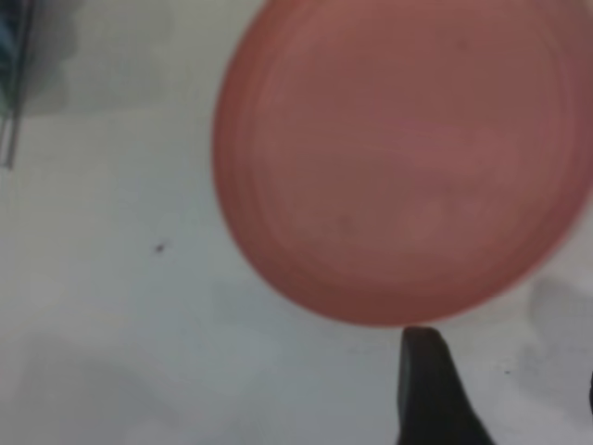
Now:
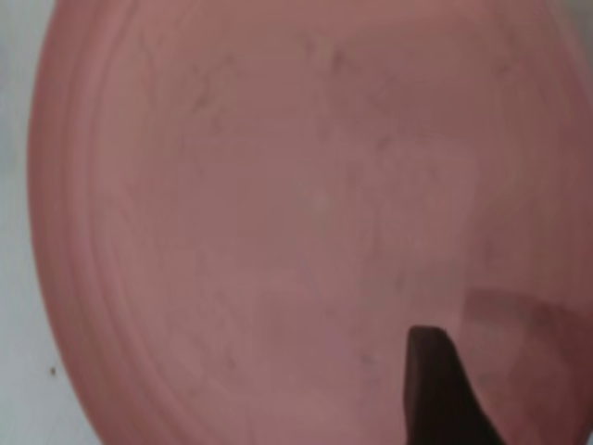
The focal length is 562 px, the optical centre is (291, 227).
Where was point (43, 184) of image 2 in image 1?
[219, 108]
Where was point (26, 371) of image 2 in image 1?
[136, 255]
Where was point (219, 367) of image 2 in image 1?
[341, 232]
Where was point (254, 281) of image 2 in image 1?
[380, 176]
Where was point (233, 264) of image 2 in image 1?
[365, 167]
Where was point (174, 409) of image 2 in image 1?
[298, 262]
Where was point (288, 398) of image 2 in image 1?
[393, 246]
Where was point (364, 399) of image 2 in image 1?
[448, 241]
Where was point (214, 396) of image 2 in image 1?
[333, 251]
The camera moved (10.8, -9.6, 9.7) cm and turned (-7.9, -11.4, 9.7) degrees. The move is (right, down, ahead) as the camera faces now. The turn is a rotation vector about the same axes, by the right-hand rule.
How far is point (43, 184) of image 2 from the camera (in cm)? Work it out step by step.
Same point in image 1: (219, 108)
Lens distortion: small
Without the rotation = (219, 108) rotated by (7.9, 11.4, -9.7) degrees = (304, 31)
Disparity in x = 304 - 43 = 261 px
Pixels from centre = 304 - 291 = 13 px
Depth = (focal length × move right - pixels from centre × move ahead) / disparity = (562 × 10.8 - 13 × 9.7) / 261 = (6069.6 - 126.1) / 261 = 5943.5 / 261 = 22.8 cm
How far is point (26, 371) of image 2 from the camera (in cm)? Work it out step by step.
Same point in image 1: (136, 255)
Lens distortion: small
Without the rotation = (136, 255) rotated by (7.9, 11.4, -9.7) degrees = (251, 193)
Disparity in x = 251 - 26 = 225 px
Pixels from centre = 251 - 291 = -40 px
Depth = (focal length × move right - pixels from centre × move ahead) / disparity = (562 × 10.8 - (-40) × 9.7) / 225 = (6069.6 - (-388)) / 225 = 6457.6 / 225 = 28.7 cm
